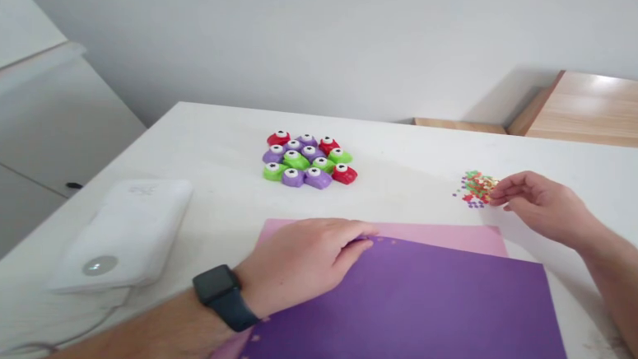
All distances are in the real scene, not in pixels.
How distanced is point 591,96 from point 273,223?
1157 millimetres

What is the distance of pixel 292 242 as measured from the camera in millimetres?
232

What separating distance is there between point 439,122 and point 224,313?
1022mm

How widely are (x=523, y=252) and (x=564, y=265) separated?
56 mm

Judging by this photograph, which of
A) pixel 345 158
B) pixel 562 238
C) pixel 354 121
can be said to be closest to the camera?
pixel 562 238

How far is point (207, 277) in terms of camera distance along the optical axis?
23.5 centimetres

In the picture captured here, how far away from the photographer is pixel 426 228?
1.016 ft

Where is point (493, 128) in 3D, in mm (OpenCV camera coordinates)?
(702, -284, 904)

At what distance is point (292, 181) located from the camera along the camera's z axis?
36.7cm

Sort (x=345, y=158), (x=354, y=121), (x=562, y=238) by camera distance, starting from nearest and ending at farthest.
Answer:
(x=562, y=238) < (x=345, y=158) < (x=354, y=121)

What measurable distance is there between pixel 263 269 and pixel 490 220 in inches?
11.35

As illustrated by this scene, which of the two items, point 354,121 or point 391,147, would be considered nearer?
point 391,147

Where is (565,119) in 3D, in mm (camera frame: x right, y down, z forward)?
(887, -300, 724)

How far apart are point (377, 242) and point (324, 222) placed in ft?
0.294

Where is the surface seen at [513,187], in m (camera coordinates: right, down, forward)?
(0.258, 0.014, 0.289)

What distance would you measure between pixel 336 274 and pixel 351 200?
13.9 cm

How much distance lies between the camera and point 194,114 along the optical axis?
0.504 meters

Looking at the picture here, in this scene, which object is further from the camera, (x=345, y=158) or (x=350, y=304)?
(x=345, y=158)

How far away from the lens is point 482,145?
0.438 meters

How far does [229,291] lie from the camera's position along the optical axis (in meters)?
0.209

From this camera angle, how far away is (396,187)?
1.210 ft

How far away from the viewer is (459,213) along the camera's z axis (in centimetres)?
32.4
